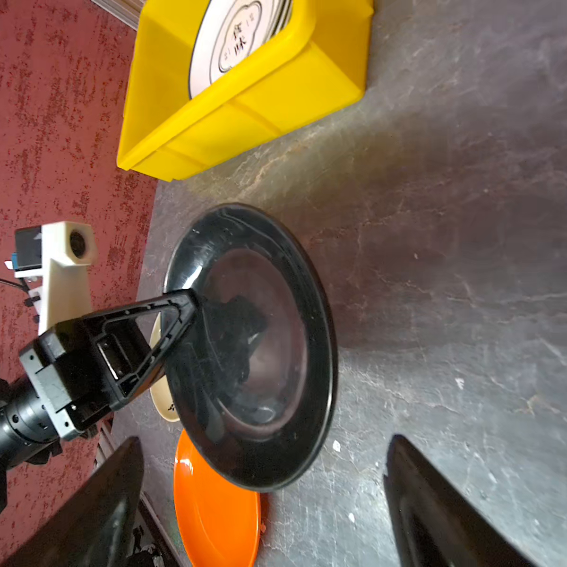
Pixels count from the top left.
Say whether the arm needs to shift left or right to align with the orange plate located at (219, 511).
Left.
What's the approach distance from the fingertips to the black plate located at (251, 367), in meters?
0.096 m.
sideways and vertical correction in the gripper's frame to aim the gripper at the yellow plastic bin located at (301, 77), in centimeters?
3.6 cm right, 10.5 cm up.
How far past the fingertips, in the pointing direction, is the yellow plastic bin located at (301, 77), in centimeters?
22.7 cm.
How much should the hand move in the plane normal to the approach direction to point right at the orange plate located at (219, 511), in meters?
0.039 m left, 0.266 m down.
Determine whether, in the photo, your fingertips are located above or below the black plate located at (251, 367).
Below.
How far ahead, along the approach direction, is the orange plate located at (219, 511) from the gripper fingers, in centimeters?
13.1 cm.
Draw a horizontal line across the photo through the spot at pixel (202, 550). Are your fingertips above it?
Yes.
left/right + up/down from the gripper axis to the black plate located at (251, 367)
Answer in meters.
0.003 m left, 0.053 m down.
